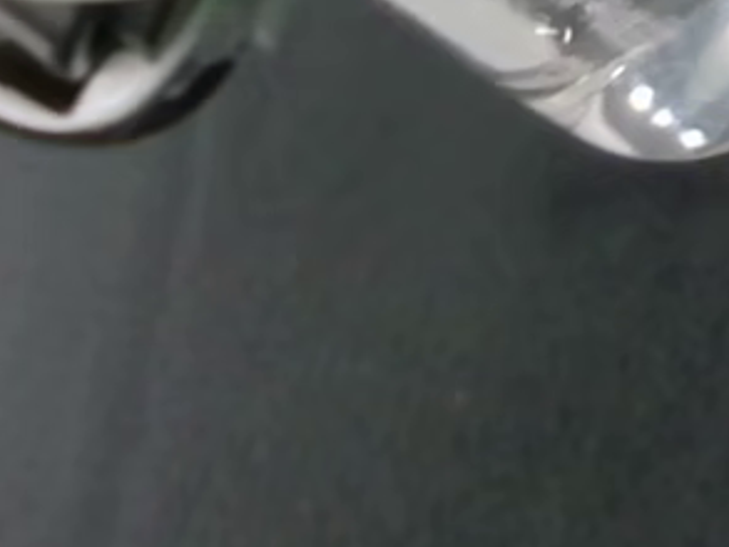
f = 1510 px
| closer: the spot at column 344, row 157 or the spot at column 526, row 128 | the spot at column 526, row 128 |
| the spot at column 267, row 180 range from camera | 0.251 meters |
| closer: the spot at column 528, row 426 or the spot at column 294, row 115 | the spot at column 528, row 426 |
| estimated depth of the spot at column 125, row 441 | 0.251 meters |
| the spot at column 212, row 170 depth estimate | 0.276 meters |
